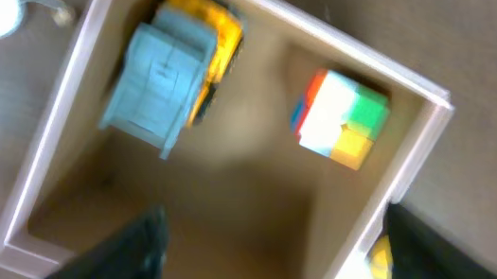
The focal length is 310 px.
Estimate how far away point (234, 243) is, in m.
0.27
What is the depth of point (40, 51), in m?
0.23
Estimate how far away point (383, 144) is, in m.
0.20
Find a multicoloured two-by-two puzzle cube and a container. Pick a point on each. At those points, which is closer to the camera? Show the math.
Multicoloured two-by-two puzzle cube: at (341, 113), depth ≈ 20.0 cm
Container: at (275, 213), depth ≈ 26.4 cm
Depths: 20.0 < 26.4
Answer: multicoloured two-by-two puzzle cube
